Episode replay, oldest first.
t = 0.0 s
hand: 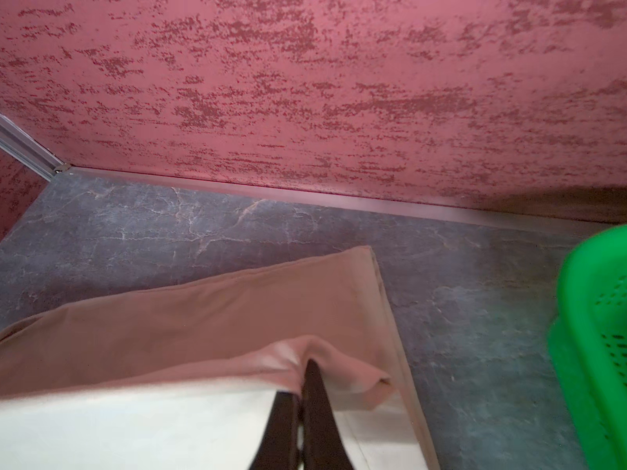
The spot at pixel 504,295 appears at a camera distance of 27 centimetres.
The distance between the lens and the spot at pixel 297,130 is 29 centimetres.
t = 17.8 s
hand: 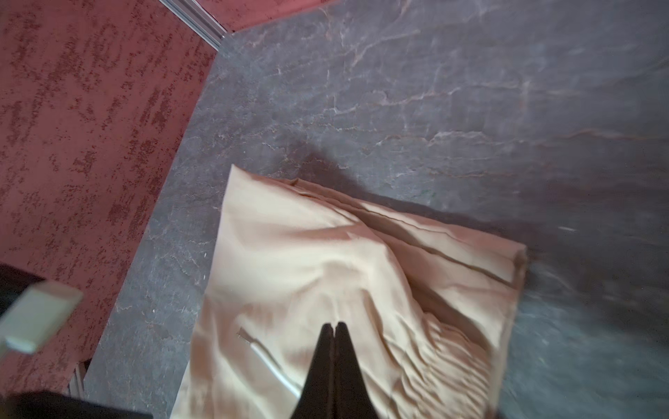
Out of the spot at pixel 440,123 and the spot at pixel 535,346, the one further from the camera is the spot at pixel 440,123.
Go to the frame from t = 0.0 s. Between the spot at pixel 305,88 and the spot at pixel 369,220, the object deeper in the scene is the spot at pixel 369,220.
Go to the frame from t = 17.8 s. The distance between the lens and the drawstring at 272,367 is 18 centimetres.
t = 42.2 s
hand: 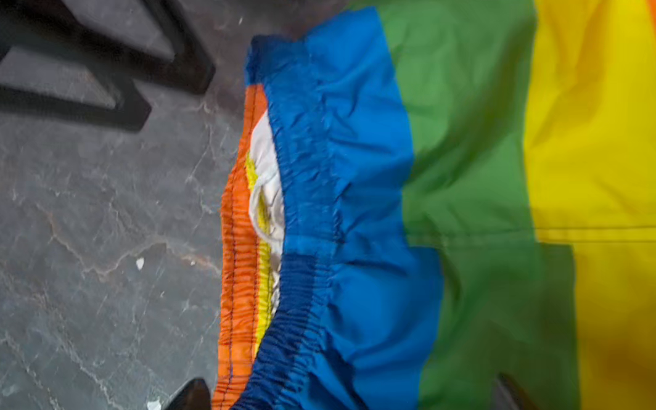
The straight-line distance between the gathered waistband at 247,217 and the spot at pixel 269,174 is 3 centimetres.
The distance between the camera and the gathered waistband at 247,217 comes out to 25 centimetres.
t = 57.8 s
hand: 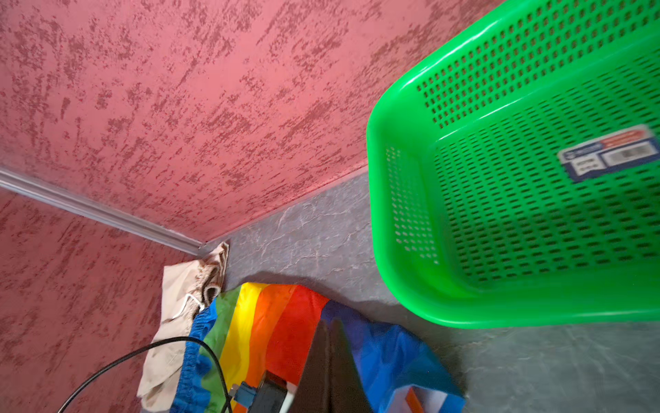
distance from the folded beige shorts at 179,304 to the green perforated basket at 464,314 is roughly 64 centimetres
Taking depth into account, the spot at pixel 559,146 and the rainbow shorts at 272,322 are 39 centimetres apart.
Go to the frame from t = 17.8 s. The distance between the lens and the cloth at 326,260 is 18 centimetres.
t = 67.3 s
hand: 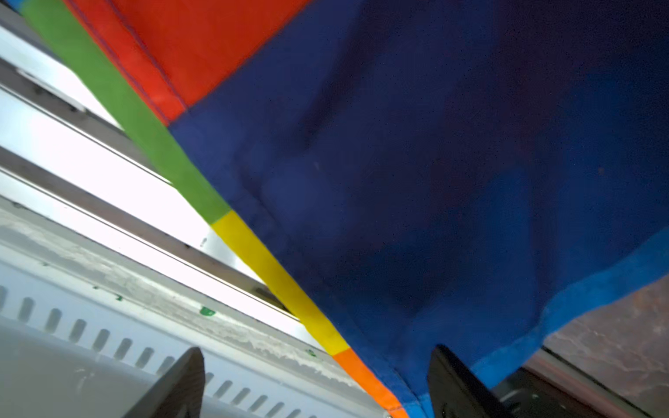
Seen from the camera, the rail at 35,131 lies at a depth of 9 centimetres.
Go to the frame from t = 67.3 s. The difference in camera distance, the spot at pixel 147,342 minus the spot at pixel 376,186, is 4 centimetres.
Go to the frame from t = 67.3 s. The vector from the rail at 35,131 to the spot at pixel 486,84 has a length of 15 centimetres.
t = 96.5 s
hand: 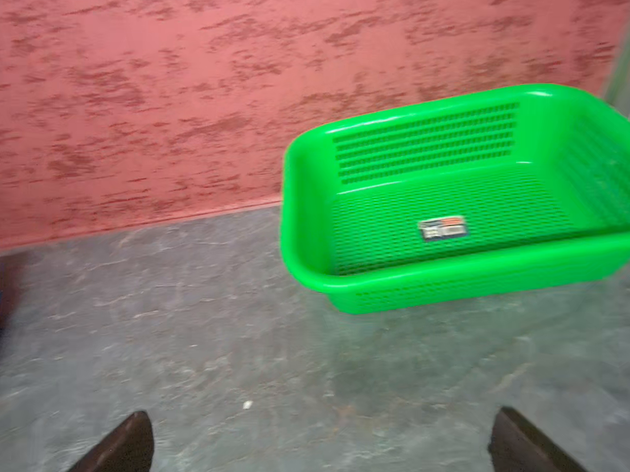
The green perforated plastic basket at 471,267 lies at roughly 28 centimetres from the camera.
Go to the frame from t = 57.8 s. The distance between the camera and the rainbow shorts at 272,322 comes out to 33 centimetres.
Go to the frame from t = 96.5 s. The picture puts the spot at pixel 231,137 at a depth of 49 centimetres.
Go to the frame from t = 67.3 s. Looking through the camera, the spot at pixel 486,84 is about 9 centimetres away.
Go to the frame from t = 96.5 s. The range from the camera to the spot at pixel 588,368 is 31 centimetres.
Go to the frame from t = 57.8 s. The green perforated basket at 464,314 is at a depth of 14 centimetres.
